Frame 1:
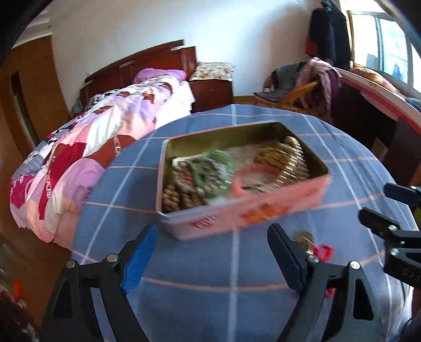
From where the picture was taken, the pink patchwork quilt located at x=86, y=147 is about 0.6 metres away.
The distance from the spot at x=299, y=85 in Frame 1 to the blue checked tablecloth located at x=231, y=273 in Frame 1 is 1.2 metres.
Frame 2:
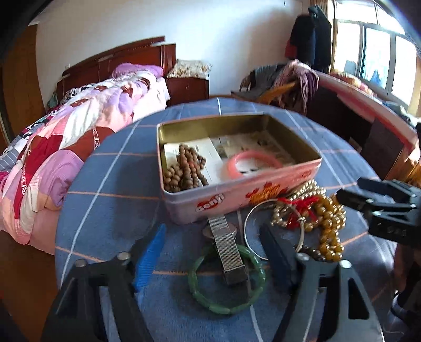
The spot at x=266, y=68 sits 1.1 metres from the camera.
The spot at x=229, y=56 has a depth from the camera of 1.8 metres.
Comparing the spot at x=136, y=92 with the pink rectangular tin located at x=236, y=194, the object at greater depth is the spot at x=136, y=92.
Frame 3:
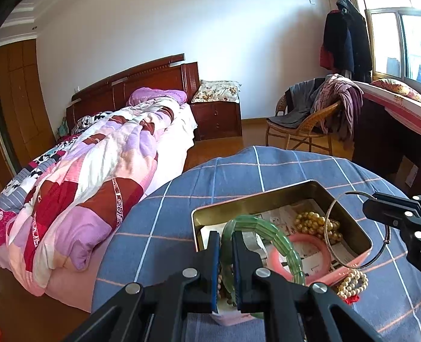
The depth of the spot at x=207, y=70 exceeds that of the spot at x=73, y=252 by 1.7 metres.
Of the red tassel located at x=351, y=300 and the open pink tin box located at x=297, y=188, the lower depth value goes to the red tassel.
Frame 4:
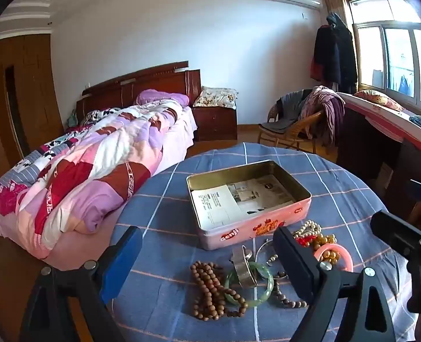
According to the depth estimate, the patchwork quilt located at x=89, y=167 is 0.7 metres from the camera.
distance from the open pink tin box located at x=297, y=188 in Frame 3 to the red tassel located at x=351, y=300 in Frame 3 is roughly 0.2 metres
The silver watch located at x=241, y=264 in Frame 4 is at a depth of 0.2 metres.
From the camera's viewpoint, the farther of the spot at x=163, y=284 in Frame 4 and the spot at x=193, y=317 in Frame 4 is the spot at x=163, y=284 in Frame 4.
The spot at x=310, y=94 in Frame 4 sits 1.0 metres from the camera.
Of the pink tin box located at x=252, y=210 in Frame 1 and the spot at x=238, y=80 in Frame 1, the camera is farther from the spot at x=238, y=80 in Frame 1.
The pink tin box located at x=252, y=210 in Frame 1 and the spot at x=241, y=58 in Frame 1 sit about 2.4 metres from each other.
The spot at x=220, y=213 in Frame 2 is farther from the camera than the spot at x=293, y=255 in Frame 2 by 0.1 metres.
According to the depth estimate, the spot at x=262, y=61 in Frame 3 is 1.9 metres from the camera.
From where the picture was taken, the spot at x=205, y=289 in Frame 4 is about 0.2 metres away.
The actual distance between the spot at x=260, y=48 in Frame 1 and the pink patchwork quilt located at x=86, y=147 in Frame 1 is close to 2.3 metres.
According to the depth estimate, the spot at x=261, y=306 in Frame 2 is 0.1 metres from the camera.
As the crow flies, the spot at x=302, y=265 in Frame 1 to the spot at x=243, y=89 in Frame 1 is 2.5 metres.
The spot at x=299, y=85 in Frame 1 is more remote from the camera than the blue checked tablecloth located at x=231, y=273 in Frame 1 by 0.7 metres.
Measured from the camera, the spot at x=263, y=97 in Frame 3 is 2.2 metres away.
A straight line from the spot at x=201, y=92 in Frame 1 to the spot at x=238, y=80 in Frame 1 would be 0.6 metres long.
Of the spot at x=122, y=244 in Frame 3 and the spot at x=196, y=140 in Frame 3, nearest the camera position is the spot at x=122, y=244 in Frame 3.
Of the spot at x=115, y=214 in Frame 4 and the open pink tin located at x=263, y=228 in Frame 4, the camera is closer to the open pink tin located at x=263, y=228 in Frame 4.
